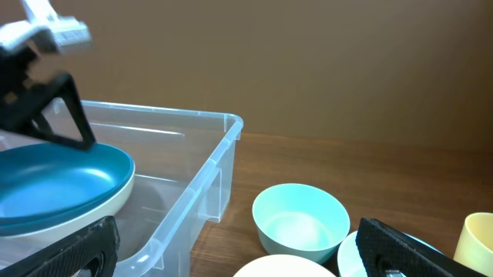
Calculate the end-effector-frame translation, excluding approach, that aligns the gripper with the yellow cup. [metres]
0.216 m right and 0.127 m down, roughly.

From the fingertips, how far forward (along the gripper axis) is the pale blue bowl located at (300,215), in metres?
Looks like 0.213 m.

What advance is still needed to bring the fingertips level with the yellow cup, in metres?
About 0.097 m, forward only.

How far left or right of the fingertips is the pale blue bowl located at (300,215), in metres?
Approximately 0.081 m right.

